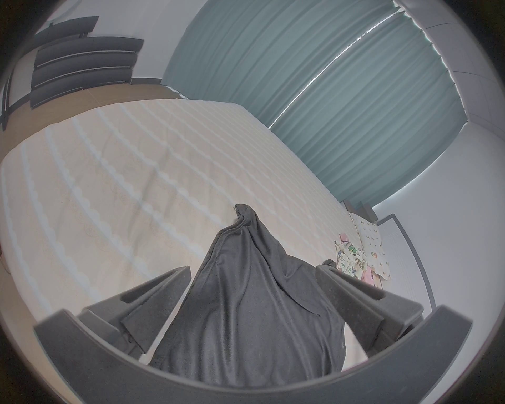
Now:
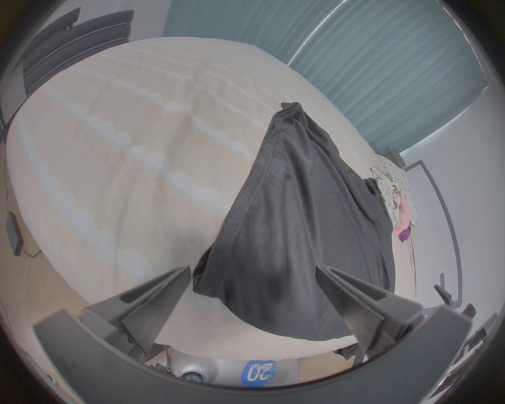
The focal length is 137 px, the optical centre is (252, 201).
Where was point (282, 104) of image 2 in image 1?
[236, 207]
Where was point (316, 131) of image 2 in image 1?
[263, 238]
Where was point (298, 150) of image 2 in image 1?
[232, 276]
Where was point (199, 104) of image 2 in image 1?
[139, 238]
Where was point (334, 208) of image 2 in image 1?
[263, 324]
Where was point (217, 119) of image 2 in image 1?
[153, 256]
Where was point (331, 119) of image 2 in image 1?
[296, 195]
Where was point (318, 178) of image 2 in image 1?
[250, 299]
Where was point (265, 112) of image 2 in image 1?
[208, 230]
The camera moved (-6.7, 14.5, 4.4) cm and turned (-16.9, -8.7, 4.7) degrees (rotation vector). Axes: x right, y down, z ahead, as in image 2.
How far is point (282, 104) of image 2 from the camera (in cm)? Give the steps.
In image 1: (236, 207)
Lens distortion: too large to triangulate
Estimated depth ≈ 27.2 cm
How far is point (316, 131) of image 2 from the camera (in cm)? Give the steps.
In image 1: (263, 238)
Lens distortion: too large to triangulate
Estimated depth ≈ 26.4 cm
